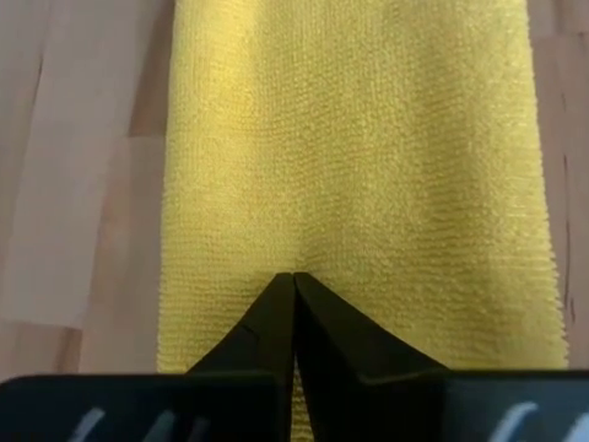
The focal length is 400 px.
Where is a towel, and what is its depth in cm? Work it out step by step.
Location: (350, 161)
Edge pixels: (165, 186), (544, 186)
Apparent size = 544 - 165 = 379 px
Real size ≈ 10.1 cm
Depth = focal length × real size / apparent size = 400 × 10.1 / 379 = 10.7 cm
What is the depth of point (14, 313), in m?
0.147
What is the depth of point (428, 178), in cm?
10.3
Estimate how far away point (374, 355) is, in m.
0.062
